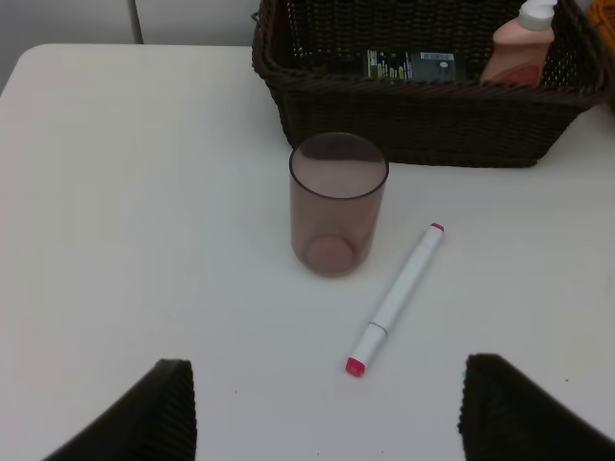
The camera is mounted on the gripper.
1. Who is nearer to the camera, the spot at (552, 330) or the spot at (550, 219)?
the spot at (552, 330)
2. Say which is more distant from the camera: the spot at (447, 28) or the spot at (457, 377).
the spot at (447, 28)
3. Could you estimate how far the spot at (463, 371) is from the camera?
approx. 41.2 cm
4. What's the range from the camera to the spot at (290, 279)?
approx. 45.5 cm
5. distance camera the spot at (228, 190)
approx. 51.4 cm
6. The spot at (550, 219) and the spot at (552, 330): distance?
approx. 11.5 cm
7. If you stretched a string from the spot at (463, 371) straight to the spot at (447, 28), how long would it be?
approx. 36.3 cm
